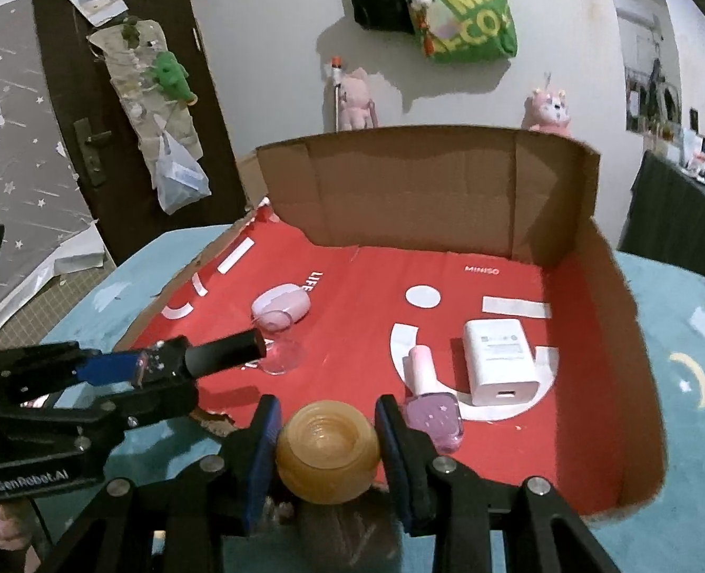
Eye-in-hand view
Q1. please estimate depth for the spot at pixel (529, 361)
Use millimeters. A rough figure will do.
A1. I'd estimate 187 mm.

Q2. How far does the round amber jar at (329, 449) lie from the point of view of this shot, in millimeters? A rough figure will do.
A2. Close to 92 mm.

Q3. Who's closer to the camera, the spot at pixel (136, 375) or the spot at pixel (144, 213)?
A3. The spot at pixel (136, 375) is in front.

Q4. Distance from camera: which is greater, the spot at pixel (290, 54) or the spot at pixel (343, 143)?
A4. The spot at pixel (290, 54) lies farther out.

Q5. What is the depth value of the spot at pixel (126, 211), in millimeters? A rough figure will do.
A5. Roughly 962 mm from the viewpoint.

